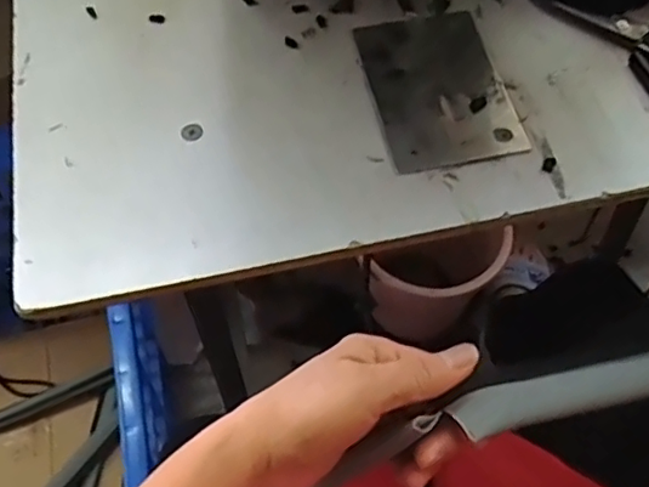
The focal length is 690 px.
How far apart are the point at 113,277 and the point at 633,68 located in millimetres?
389

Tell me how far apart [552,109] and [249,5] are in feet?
0.80

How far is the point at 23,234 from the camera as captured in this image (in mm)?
445

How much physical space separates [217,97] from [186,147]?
0.05 m

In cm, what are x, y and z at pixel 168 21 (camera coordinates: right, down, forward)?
(-12.1, -17.1, 54.3)

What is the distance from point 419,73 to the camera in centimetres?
50.8

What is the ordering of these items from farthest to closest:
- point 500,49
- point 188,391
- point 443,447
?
point 188,391 > point 500,49 > point 443,447

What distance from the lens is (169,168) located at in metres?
0.47

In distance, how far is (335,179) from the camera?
463 millimetres

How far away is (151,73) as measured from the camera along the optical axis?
519 millimetres

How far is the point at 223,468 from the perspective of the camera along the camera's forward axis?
0.30 m

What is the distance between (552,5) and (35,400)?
0.91m

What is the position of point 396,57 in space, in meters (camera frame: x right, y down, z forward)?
(0.053, -0.137, 0.518)

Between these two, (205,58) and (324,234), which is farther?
(205,58)

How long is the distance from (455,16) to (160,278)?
0.996 ft

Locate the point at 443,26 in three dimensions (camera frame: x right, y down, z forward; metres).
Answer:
(0.091, -0.166, 0.536)

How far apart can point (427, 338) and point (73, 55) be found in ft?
2.46

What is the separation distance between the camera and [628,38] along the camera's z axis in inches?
20.14

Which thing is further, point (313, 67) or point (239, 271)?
point (313, 67)

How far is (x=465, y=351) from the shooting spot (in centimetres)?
32.7

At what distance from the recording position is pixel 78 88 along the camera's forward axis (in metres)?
0.51

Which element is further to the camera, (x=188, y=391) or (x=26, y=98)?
(x=188, y=391)

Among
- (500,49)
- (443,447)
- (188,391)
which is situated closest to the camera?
(443,447)
